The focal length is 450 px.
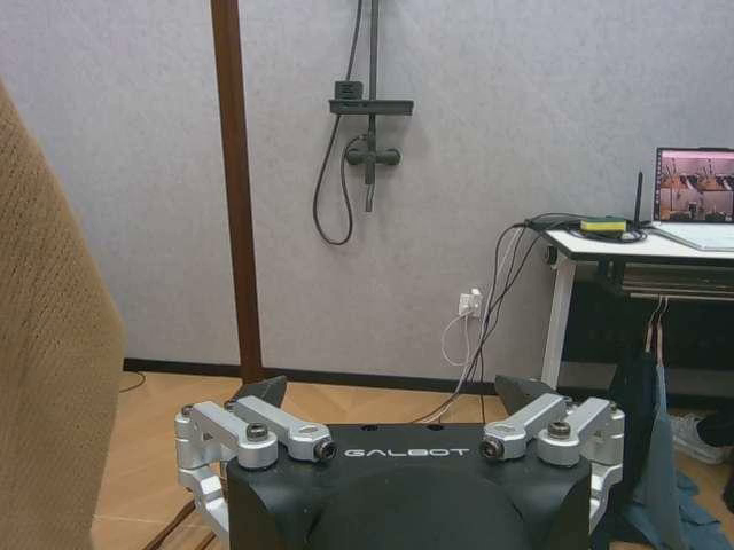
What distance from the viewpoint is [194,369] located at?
1.970 m

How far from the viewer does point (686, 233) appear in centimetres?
129.0

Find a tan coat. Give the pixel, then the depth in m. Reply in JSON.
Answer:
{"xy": [52, 344], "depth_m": 0.324}

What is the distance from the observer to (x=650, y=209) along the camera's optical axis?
5.094ft

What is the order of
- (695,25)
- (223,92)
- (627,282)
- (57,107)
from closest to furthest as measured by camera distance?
1. (223,92)
2. (627,282)
3. (695,25)
4. (57,107)

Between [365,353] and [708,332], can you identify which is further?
[365,353]

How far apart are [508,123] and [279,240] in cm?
93.7

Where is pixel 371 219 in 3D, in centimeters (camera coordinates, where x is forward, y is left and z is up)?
(169.5, -0.3, 23.0)

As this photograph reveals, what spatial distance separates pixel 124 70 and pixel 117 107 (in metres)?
0.134

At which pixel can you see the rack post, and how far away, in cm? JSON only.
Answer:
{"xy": [235, 189], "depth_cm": 92.8}

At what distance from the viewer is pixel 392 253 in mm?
1725

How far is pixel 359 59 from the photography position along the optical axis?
1.534m

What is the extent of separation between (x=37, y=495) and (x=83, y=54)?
5.960ft

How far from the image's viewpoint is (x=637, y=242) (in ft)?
4.116

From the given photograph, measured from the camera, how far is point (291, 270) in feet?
5.856

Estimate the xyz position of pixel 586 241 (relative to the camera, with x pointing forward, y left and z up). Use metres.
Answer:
(1.247, -0.599, 0.110)

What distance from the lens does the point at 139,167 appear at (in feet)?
5.670

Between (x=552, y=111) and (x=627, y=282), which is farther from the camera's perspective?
(x=552, y=111)
